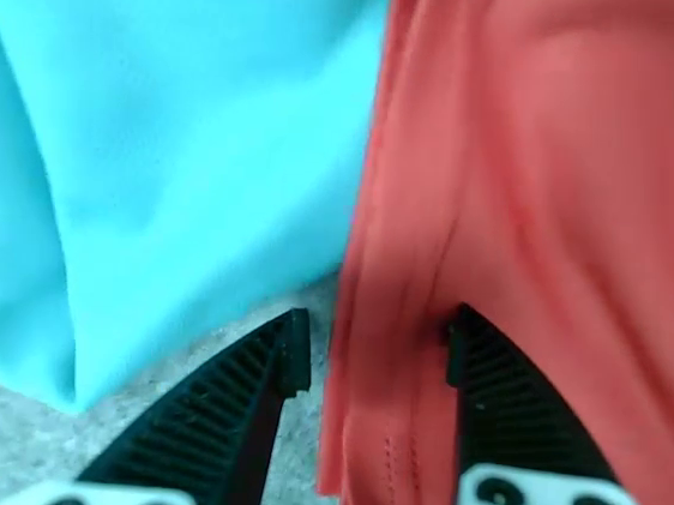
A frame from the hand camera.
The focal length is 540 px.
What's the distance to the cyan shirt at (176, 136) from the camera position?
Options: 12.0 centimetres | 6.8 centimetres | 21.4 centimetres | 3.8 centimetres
12.0 centimetres

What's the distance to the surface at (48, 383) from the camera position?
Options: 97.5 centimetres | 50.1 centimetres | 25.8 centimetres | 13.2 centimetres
13.2 centimetres

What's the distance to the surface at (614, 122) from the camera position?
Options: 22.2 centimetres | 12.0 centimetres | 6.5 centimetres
12.0 centimetres

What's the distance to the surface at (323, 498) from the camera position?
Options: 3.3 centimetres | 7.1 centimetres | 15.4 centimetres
15.4 centimetres

